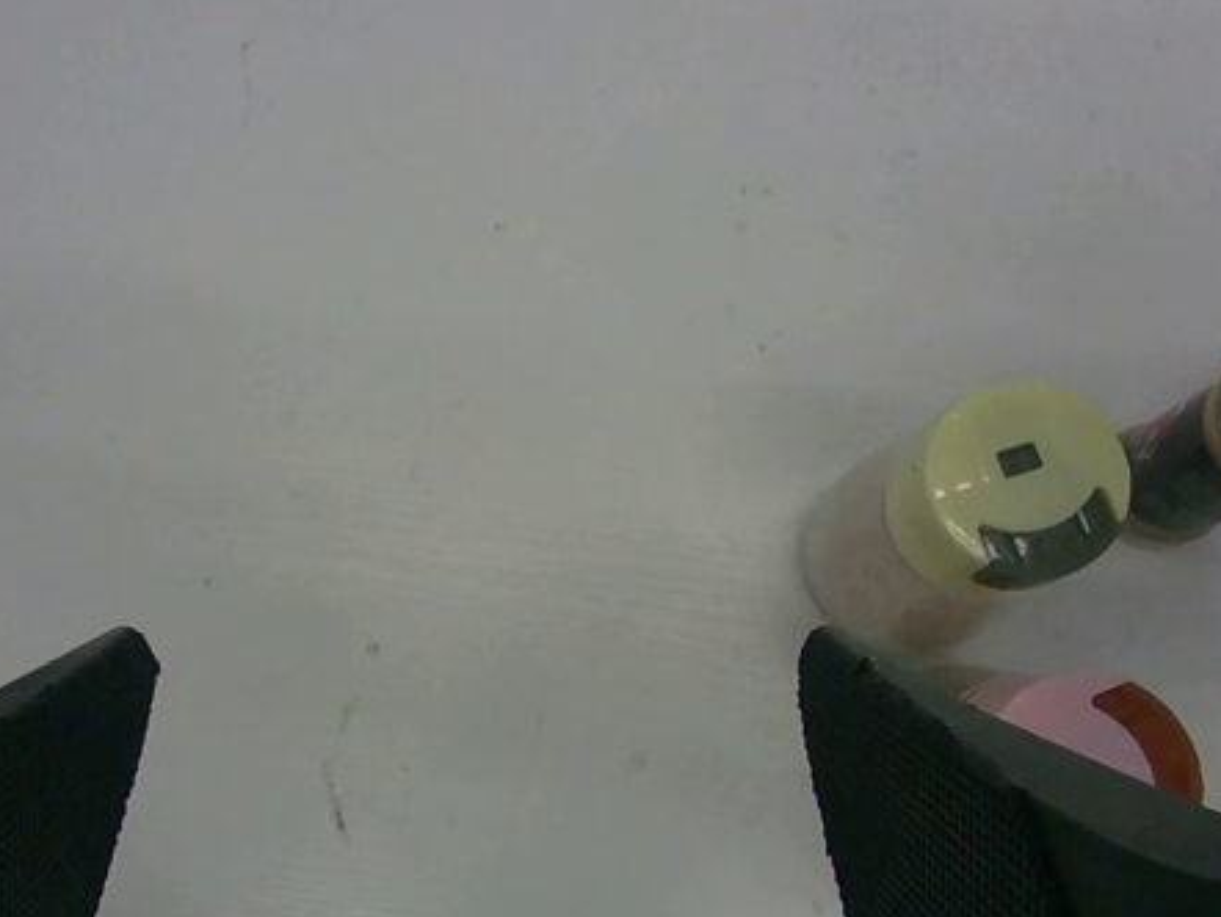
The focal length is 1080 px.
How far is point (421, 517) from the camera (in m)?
0.360
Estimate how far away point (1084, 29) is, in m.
0.379
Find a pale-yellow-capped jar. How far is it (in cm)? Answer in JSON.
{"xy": [990, 504], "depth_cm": 24.4}
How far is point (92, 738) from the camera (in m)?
0.129
